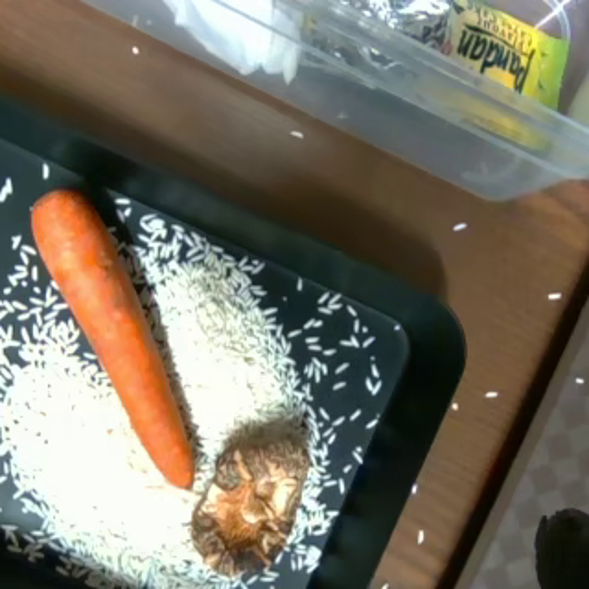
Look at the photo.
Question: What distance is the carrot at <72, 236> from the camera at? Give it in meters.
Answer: 0.238 meters

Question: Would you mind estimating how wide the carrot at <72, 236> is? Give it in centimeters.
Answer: 2.4 centimeters

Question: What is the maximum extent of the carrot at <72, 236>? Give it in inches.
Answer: 4.9 inches

